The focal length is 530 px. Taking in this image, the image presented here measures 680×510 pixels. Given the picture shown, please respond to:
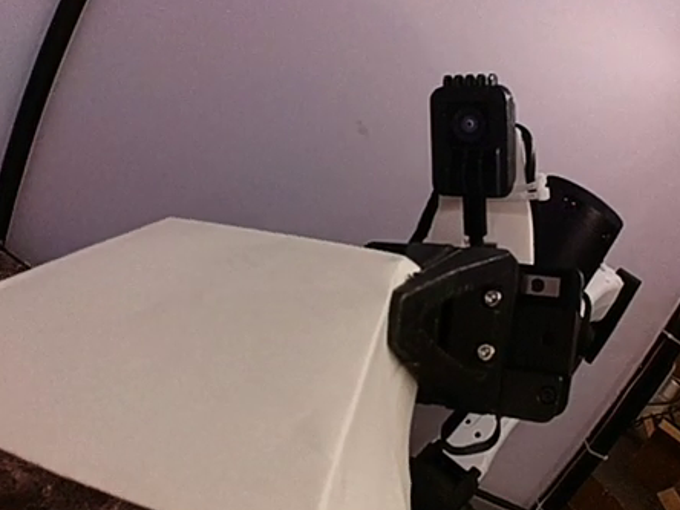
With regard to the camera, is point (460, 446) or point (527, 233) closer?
point (527, 233)

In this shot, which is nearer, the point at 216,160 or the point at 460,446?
the point at 460,446

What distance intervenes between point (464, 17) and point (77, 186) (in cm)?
62.1

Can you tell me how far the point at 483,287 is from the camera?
0.640ft

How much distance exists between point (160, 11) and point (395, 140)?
0.396 meters

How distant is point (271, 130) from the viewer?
0.687 meters

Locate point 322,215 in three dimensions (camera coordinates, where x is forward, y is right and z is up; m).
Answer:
(0.696, -0.023, 0.053)

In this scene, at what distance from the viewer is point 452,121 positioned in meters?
0.224

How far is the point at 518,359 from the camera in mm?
211

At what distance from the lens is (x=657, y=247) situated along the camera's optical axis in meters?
0.615

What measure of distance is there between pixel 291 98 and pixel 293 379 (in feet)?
2.024

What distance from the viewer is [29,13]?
2.074 ft

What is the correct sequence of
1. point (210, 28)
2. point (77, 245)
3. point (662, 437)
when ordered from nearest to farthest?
point (210, 28) → point (77, 245) → point (662, 437)

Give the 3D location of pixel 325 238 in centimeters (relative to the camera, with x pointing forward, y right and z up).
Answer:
(70.1, -1.9, 2.2)

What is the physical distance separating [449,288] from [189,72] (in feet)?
2.086

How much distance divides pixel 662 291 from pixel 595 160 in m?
0.206

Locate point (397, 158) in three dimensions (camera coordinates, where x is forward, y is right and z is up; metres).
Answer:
(0.663, 0.073, 0.124)

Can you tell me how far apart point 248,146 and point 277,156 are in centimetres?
4.4

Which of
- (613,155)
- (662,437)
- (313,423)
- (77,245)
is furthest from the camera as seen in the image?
(662,437)

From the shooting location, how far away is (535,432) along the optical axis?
2.301 ft

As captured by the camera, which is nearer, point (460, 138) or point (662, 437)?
point (460, 138)

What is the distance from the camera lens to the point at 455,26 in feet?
2.020

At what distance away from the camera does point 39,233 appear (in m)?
0.795
